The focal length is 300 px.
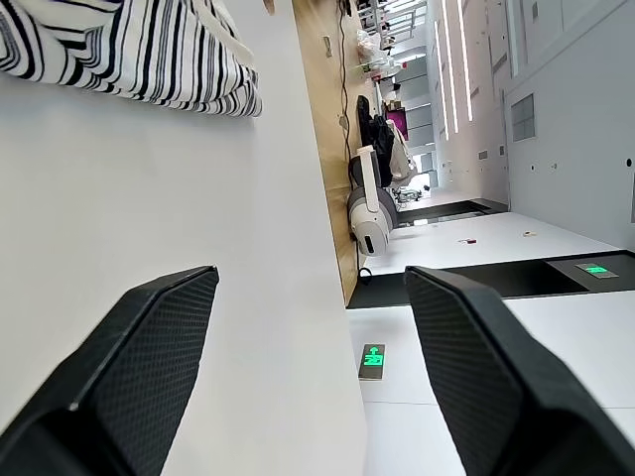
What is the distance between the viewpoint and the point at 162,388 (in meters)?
0.069

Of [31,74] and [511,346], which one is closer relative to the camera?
[511,346]

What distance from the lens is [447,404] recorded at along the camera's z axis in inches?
2.98

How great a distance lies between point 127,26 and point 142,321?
175 millimetres

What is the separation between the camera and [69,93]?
0.473 feet

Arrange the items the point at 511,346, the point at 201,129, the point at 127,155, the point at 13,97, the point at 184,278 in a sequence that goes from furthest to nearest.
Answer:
the point at 201,129 → the point at 127,155 → the point at 13,97 → the point at 184,278 → the point at 511,346

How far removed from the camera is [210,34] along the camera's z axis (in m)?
0.222

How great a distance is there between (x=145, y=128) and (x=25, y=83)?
2.54 inches

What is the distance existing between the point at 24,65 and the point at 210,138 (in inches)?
5.34

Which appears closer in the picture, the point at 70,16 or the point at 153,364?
the point at 153,364

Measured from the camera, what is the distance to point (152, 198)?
0.189 m

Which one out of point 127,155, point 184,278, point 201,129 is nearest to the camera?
point 184,278

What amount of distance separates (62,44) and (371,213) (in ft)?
1.903

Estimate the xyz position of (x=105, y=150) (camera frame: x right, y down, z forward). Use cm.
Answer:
(-11.2, -5.7, 16.2)

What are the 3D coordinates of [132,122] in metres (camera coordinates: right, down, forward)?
(-0.108, -0.079, 0.178)

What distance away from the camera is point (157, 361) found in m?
0.067

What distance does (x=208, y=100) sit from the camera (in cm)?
22.4

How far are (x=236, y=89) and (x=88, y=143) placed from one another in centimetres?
13.9

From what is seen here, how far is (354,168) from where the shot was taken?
80.5 cm

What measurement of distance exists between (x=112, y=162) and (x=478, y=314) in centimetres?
18.9

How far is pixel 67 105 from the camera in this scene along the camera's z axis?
5.65 inches

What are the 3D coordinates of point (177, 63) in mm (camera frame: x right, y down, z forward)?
(-87, -121, 190)

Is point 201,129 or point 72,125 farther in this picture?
point 201,129
